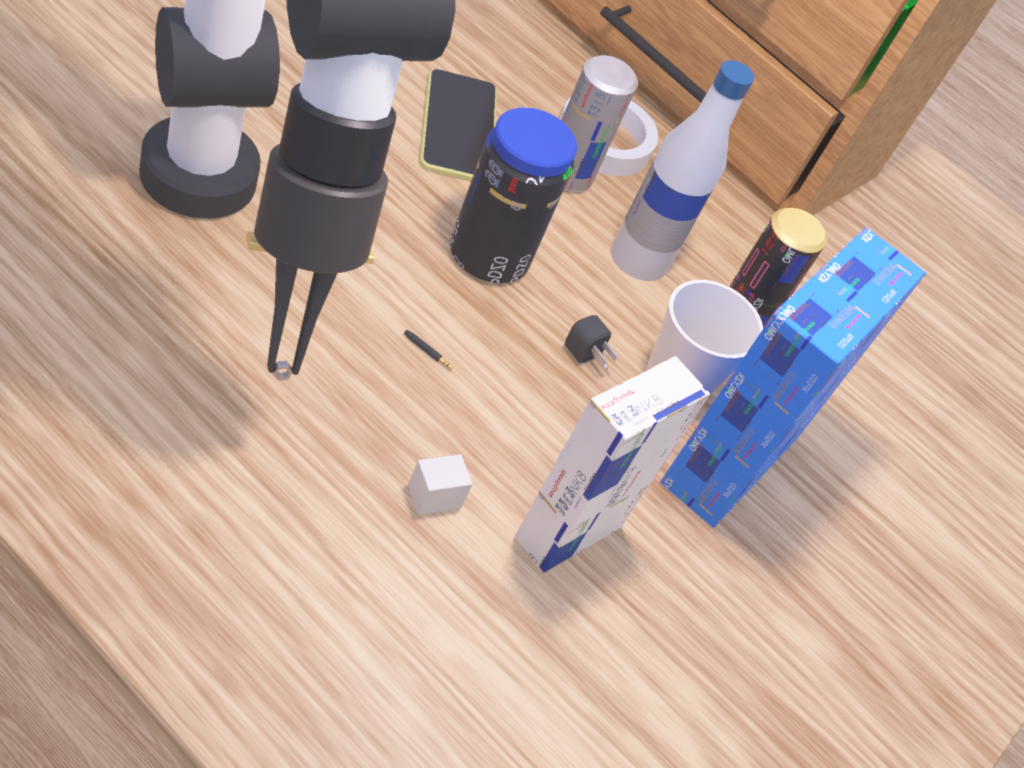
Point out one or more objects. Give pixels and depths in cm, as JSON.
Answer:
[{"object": "bottle", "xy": [680, 180], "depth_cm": 117.7}, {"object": "plug", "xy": [426, 348], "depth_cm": 113.6}]

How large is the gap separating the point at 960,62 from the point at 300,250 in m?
2.934

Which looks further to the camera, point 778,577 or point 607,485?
point 778,577

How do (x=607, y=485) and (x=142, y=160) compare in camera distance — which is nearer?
(x=607, y=485)

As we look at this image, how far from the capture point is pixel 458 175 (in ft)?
4.206

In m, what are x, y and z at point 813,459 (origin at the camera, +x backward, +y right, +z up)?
(-1.196, 0.269, -0.067)

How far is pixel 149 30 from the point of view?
1288 mm

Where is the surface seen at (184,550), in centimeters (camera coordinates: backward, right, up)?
(-96.2, -23.5, -12.0)

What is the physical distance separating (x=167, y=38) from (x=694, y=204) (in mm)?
472

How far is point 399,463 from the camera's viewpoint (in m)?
1.063

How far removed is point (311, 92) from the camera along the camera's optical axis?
83.9cm

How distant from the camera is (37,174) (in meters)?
1.137

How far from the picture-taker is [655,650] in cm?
102.5

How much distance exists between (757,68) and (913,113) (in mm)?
194

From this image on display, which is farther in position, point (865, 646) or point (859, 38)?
point (859, 38)

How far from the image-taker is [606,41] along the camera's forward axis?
1446 millimetres

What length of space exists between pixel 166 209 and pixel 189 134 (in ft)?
0.255

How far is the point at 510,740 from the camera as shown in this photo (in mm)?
945
